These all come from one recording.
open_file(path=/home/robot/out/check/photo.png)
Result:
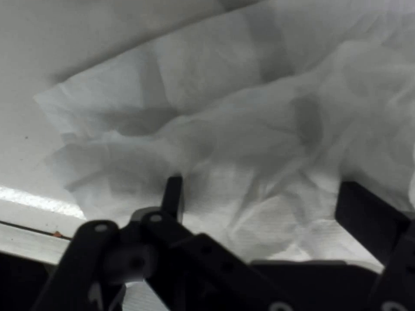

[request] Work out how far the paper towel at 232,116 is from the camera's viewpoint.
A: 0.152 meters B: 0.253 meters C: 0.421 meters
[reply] A
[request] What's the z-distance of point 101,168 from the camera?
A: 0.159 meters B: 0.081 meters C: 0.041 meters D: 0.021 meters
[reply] A
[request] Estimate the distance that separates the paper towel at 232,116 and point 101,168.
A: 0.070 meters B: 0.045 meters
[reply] A
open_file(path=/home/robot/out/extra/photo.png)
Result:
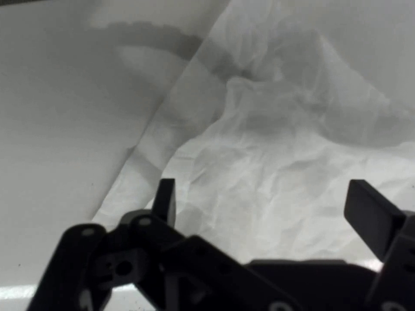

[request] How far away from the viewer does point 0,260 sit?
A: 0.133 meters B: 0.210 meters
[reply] B
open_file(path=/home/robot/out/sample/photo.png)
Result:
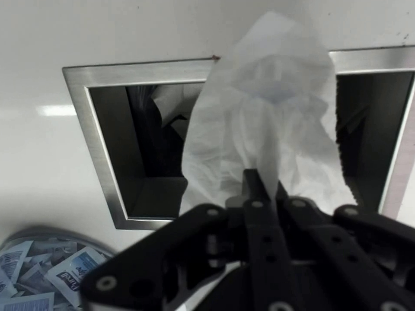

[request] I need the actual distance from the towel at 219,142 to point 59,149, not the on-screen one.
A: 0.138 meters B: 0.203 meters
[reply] B
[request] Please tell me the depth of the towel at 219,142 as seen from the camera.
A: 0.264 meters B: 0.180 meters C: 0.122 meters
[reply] B
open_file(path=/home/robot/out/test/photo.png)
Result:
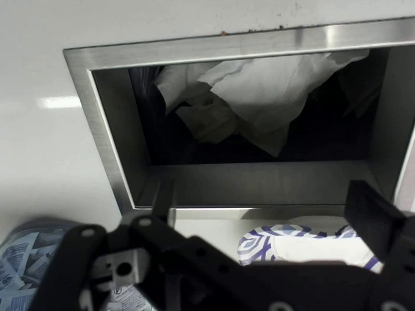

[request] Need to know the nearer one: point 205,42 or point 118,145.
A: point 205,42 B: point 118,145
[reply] A
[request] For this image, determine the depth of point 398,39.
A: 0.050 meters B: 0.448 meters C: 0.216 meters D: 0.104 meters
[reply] C
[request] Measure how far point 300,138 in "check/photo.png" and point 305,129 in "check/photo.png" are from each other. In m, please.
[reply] 0.005 meters
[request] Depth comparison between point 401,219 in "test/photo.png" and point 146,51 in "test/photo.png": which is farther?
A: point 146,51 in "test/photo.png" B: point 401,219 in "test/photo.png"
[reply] A
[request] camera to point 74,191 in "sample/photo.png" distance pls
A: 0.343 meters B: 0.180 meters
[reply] A
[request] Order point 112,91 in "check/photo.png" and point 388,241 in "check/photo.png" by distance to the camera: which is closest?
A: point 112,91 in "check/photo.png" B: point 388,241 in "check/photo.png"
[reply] B
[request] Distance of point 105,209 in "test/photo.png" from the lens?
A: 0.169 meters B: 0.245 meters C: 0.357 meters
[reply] C
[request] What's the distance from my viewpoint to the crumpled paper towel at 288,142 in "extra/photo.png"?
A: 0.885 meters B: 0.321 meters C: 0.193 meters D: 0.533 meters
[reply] C
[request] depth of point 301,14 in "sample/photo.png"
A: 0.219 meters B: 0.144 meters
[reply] A
